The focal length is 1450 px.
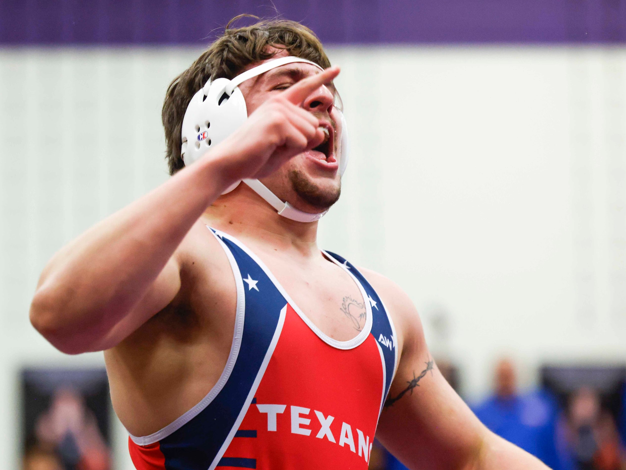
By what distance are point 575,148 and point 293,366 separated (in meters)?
10.9

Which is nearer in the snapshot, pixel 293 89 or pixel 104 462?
pixel 293 89

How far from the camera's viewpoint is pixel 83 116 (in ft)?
43.9

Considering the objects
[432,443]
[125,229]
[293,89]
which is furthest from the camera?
[432,443]

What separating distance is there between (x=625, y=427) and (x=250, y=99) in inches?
359

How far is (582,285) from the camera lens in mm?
13253

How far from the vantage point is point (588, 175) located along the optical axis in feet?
44.6

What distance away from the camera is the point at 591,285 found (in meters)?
13.2

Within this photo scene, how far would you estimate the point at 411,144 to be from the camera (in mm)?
14108

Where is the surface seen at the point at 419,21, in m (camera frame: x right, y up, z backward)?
(0.97, 1.94, -13.22)

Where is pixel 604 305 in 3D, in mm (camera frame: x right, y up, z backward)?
(2658, -645, -13229)

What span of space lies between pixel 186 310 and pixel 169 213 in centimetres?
57

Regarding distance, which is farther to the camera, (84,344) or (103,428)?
(103,428)

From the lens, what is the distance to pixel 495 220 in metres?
13.8

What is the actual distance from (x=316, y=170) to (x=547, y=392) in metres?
9.85

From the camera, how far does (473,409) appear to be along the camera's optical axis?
12396mm

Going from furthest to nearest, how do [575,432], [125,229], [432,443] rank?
[575,432] → [432,443] → [125,229]

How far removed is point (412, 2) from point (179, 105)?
30.5ft

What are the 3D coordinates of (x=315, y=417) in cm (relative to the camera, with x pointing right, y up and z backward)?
(1, -40, -315)

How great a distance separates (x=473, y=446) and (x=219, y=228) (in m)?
0.94

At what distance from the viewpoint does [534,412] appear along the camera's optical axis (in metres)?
12.3

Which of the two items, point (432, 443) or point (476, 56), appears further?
point (476, 56)

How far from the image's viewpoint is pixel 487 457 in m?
3.90
